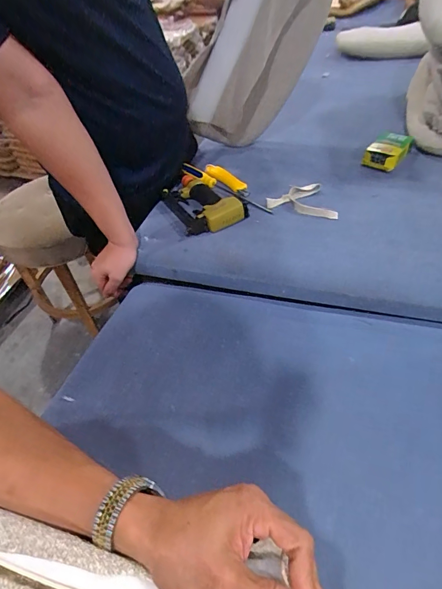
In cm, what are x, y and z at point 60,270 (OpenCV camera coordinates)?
(-57.3, -8.6, 129.5)

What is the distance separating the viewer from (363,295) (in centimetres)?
61.7

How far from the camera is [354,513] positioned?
42.8cm

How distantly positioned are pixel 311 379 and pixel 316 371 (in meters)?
0.016

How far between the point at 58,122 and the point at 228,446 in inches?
22.07

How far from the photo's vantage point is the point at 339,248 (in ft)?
2.284

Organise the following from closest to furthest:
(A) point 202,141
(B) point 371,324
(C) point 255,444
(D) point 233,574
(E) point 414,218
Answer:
(D) point 233,574 < (C) point 255,444 < (B) point 371,324 < (E) point 414,218 < (A) point 202,141

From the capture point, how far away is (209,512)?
24.6 centimetres

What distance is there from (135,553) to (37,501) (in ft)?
0.282

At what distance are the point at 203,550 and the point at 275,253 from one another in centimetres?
54.4

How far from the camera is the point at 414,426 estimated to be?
494 mm

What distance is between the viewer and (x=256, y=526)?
0.245 metres

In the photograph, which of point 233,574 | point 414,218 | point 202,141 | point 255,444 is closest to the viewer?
point 233,574

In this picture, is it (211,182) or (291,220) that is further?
(211,182)

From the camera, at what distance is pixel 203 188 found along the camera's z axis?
84.3cm

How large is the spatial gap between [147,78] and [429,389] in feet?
2.361

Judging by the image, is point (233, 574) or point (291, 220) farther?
point (291, 220)

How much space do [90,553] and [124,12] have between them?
75.8 centimetres

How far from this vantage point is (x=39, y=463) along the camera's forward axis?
0.283 metres

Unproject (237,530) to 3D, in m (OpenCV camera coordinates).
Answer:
(0.011, 0.158, 0.244)

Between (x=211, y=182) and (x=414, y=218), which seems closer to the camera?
(x=414, y=218)

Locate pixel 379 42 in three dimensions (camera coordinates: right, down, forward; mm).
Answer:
(576, -918, 1325)

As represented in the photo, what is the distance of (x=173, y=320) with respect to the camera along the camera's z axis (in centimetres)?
67.1
